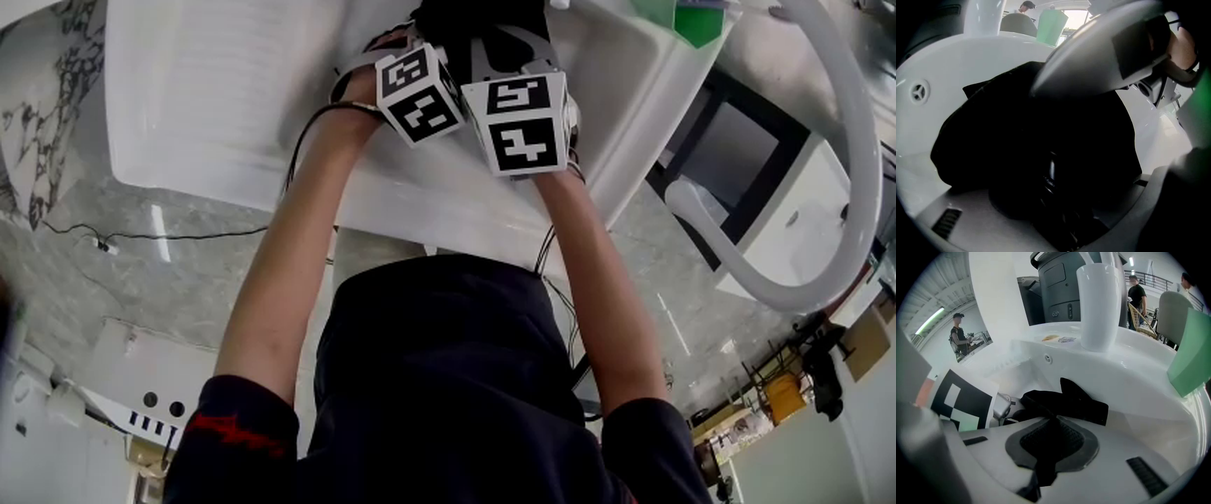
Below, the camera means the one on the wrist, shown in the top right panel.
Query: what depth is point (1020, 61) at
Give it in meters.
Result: It's 0.089 meters away.
